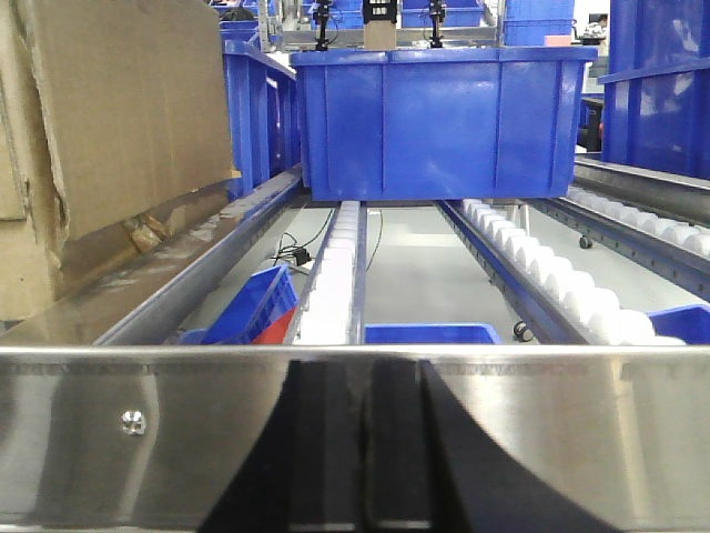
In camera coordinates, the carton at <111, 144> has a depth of 30.7 cm.
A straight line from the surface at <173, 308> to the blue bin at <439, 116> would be 45.3 cm long.
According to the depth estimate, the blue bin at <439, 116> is 66.2 cm from the camera.
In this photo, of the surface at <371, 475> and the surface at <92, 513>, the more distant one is the surface at <92, 513>.
